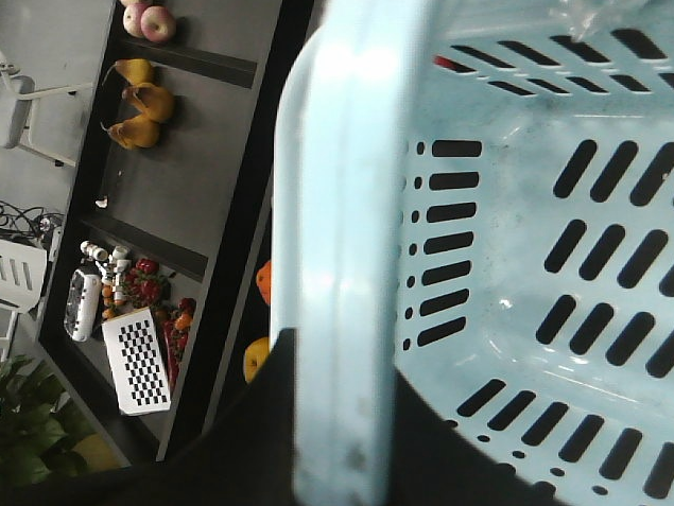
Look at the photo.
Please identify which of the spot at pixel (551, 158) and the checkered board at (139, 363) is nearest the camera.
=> spot at pixel (551, 158)
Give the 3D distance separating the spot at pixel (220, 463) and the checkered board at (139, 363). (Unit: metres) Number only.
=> 1.128
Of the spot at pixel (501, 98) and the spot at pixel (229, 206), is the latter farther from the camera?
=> yes
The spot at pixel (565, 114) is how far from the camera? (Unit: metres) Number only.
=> 0.264
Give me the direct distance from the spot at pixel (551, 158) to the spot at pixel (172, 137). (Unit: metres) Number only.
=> 1.039
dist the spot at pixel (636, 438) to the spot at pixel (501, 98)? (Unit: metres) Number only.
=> 0.169
